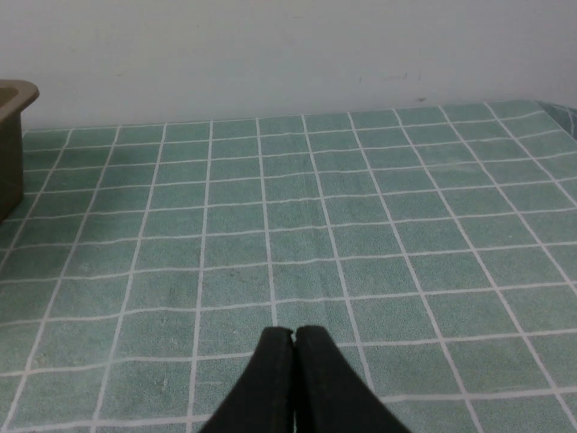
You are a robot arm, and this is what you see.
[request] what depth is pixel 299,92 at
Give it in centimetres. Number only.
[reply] 58.2
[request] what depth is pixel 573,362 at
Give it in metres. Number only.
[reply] 0.296
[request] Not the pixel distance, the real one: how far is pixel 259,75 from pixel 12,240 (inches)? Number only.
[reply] 11.4
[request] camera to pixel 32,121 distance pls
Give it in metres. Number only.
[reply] 0.576
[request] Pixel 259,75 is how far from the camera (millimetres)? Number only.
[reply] 568
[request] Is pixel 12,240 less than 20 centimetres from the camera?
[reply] No.
